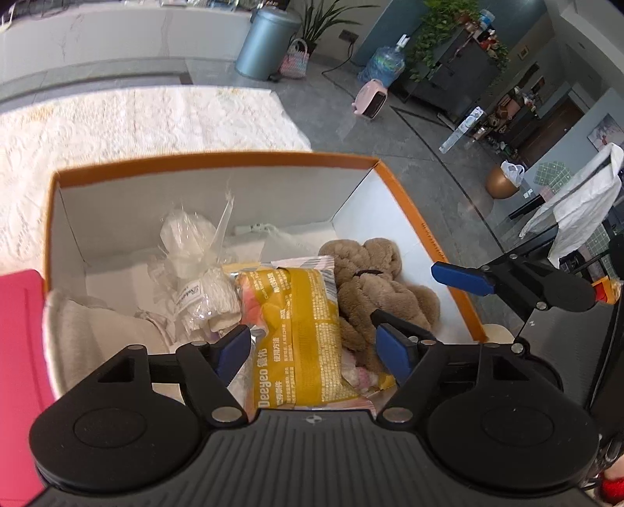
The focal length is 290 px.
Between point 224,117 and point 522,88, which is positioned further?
point 522,88

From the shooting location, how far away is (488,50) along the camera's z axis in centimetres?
189.2

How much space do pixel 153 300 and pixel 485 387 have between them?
238 millimetres

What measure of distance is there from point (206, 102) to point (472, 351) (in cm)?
46.8

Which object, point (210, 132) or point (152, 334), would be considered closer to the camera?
point (152, 334)

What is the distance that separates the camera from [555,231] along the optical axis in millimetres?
570

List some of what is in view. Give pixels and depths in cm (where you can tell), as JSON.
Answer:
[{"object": "beige towel", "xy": [98, 331]}, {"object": "plush toy", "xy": [374, 281], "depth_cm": 22.5}, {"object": "yellow snack packet", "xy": [300, 312], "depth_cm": 17.6}, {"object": "cream rug", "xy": [137, 116], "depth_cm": 30.9}, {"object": "orange-rimmed cardboard box", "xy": [214, 160], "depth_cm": 18.4}]

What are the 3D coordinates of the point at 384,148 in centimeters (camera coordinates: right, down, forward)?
(39.1, -61.8, 148.3)

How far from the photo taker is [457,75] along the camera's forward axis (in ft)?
6.80

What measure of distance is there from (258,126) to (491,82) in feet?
11.04

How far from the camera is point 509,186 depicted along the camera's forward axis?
1.82m

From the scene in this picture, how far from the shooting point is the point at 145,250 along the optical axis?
0.23 meters

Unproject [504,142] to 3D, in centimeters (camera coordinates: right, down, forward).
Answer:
(310.7, -193.0, 370.7)

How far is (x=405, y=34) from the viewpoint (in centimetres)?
177.8

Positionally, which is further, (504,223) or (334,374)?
(504,223)

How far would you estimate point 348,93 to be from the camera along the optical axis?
1.74 meters

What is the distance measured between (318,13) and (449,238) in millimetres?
1559

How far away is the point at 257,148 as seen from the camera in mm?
379
